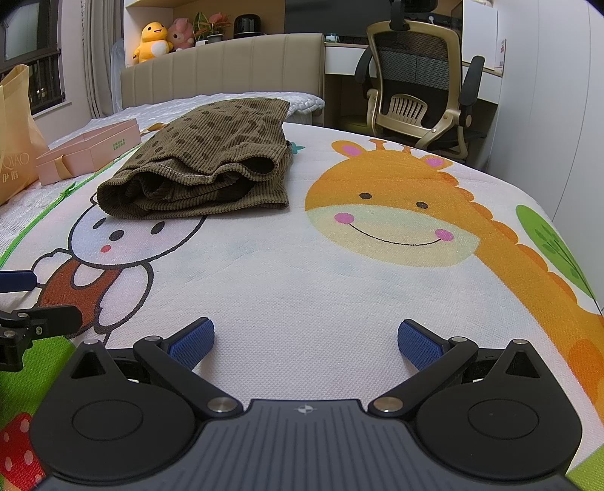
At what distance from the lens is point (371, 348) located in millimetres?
142

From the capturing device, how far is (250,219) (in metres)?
0.24

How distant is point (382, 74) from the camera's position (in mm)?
1054

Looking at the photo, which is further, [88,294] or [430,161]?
[430,161]

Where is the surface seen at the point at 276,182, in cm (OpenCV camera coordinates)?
(-2.7, -7.0, 25.7)

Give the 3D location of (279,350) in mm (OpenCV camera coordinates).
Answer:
(-13, 49, 142)

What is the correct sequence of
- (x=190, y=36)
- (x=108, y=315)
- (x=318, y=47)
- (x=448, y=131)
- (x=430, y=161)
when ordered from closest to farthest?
(x=108, y=315)
(x=430, y=161)
(x=448, y=131)
(x=318, y=47)
(x=190, y=36)

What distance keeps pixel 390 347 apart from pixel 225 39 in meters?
2.00

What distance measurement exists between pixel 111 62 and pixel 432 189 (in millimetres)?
2763

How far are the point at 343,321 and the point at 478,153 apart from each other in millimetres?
1613

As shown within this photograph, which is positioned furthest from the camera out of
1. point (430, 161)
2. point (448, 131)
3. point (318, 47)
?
point (318, 47)

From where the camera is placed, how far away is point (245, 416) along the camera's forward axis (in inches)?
2.02

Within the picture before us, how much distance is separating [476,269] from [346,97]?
1.52 metres

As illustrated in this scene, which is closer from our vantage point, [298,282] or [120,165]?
[298,282]

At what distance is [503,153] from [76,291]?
4.803 ft

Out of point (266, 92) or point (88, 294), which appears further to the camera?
point (266, 92)

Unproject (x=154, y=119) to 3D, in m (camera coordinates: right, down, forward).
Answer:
(-0.549, -0.501, 0.834)

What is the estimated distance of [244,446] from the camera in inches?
1.69

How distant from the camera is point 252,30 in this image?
140.5cm

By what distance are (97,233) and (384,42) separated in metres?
1.26

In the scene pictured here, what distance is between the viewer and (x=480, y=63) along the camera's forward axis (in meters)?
0.69

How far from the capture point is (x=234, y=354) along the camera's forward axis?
140 mm

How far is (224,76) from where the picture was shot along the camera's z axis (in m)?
1.23
